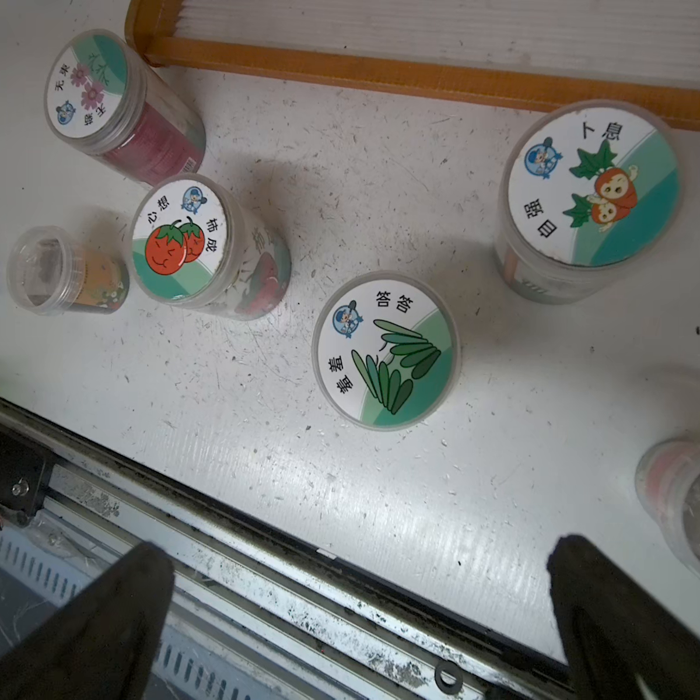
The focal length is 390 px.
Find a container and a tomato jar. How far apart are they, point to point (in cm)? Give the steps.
Container: at (590, 195), depth ≈ 19.4 cm
Tomato jar: at (212, 261), depth ≈ 25.0 cm
Difference in the image plane ≈ 20.7 cm
Depth difference = 25.0 − 19.4 = 5.6 cm
Straight-line distance = √(difference in the image plane² + depth difference²) = √(20.7² + 5.6²) = 21.4 cm
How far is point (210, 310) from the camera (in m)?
0.279
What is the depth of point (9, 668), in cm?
6.1
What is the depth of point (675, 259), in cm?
25.6
